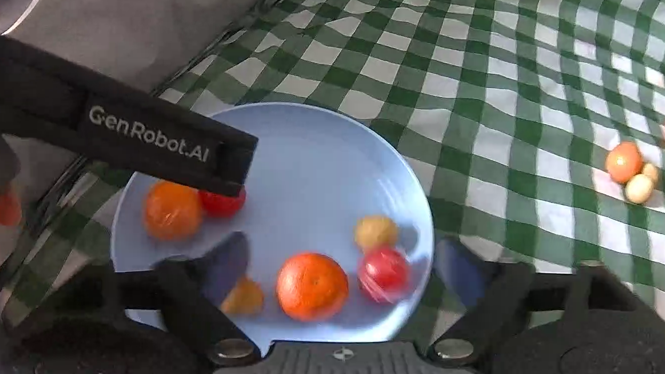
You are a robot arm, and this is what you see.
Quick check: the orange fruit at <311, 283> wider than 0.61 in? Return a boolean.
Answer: true
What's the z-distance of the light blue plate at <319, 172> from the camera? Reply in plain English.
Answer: The light blue plate at <319, 172> sits about 10.0 in away.
